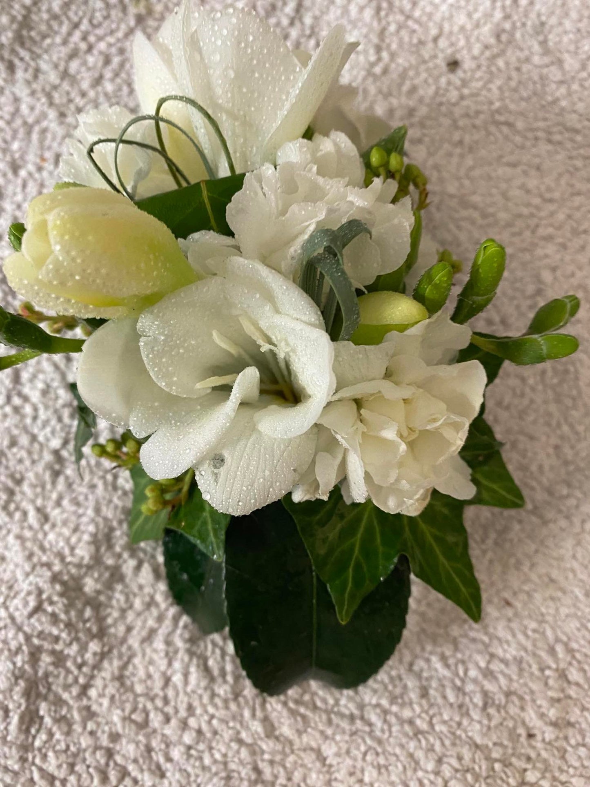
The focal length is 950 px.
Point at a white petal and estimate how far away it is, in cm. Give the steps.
Pixel: (308, 91)
Endpoints: (269, 159), (343, 28)
Size in the image = √((343 − 269)² + (159 − 28)²) = 150 px
Actual size ≈ 3.0 cm
Depth = focal length × actual size / size in the image = 950 × 3.0 / 150 = 19.0 cm
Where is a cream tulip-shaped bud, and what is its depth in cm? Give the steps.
Pixel: (386, 315)
Endpoints: (350, 338), (420, 303)
Size in the image = √((420 − 350)² + (338 − 303)²) = 78 px
Actual size ≈ 1.5 cm
Depth = focal length × actual size / size in the image = 950 × 1.5 / 78 = 18.3 cm
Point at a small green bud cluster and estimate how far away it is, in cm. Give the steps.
Pixel: (398, 175)
Endpoints: (369, 154), (427, 197)
Size in the image = √((427 − 369)² + (197 − 154)²) = 72 px
Actual size ≈ 1.6 cm
Depth = focal length × actual size / size in the image = 950 × 1.6 / 72 = 21.1 cm
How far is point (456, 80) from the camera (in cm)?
29.6
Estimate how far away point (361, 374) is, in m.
0.176
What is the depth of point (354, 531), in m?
0.224
